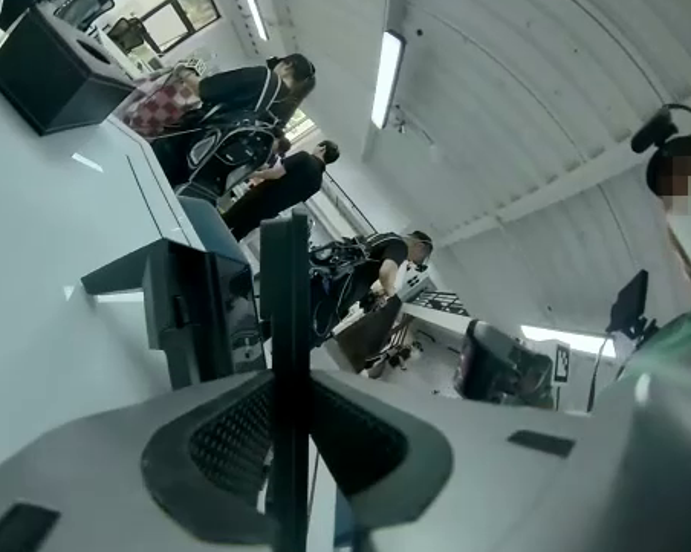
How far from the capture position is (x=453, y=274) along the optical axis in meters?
3.840

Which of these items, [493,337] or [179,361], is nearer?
[179,361]

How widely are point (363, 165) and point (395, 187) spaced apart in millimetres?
697

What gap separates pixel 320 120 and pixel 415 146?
249.1cm

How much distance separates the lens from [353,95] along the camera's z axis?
287.9cm

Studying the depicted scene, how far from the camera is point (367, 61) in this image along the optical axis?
7.074 ft

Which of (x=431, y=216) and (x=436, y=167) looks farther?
(x=431, y=216)

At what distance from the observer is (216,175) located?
0.952 m

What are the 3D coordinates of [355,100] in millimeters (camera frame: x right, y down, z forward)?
(268, -2601, 2949)

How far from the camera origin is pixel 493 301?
3520 millimetres

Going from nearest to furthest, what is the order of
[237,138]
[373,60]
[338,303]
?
[237,138], [338,303], [373,60]

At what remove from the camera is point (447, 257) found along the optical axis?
3.835m

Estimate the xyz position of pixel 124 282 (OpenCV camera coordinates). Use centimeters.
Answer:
(-14.6, 0.8, 11.1)

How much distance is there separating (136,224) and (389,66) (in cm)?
236.8

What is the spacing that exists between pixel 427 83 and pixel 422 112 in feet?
1.222

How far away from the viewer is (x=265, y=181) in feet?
5.683

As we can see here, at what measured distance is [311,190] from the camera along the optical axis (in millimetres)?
1863

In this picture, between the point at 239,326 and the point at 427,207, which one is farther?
the point at 427,207

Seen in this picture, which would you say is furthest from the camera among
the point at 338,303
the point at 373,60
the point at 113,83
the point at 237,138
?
the point at 373,60

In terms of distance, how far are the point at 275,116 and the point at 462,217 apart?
2813 millimetres

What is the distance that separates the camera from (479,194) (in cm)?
244.9

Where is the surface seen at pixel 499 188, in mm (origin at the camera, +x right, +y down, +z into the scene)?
(1594, -832, 2149)

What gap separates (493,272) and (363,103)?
2.991 m
